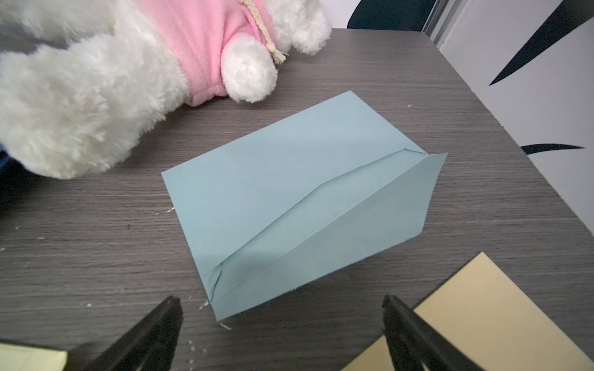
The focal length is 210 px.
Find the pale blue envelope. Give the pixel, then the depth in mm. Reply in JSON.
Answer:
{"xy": [273, 167], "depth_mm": 180}

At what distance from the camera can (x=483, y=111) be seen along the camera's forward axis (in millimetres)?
248

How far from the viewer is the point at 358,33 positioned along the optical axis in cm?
34.3

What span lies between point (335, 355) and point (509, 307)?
117 mm

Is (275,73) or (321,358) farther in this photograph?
(275,73)

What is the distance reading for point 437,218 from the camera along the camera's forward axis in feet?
0.530

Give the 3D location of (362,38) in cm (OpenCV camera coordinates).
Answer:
(12.4, -22.3, 33.4)

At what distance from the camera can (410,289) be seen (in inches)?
5.27

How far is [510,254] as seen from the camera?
151mm

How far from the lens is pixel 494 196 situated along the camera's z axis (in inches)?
7.01

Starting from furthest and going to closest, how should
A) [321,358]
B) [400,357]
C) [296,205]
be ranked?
[296,205], [321,358], [400,357]

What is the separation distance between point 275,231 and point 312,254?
3.0cm

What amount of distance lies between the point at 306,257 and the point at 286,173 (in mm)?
68

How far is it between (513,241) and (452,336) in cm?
9.2

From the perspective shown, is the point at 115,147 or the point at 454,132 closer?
the point at 115,147

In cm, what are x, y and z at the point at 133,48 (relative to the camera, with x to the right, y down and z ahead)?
(-10.4, -8.9, 14.2)

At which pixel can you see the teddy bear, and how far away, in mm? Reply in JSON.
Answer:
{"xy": [96, 96], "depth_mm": 120}

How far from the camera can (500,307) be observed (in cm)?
13.2

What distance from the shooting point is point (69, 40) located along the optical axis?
15.7 cm
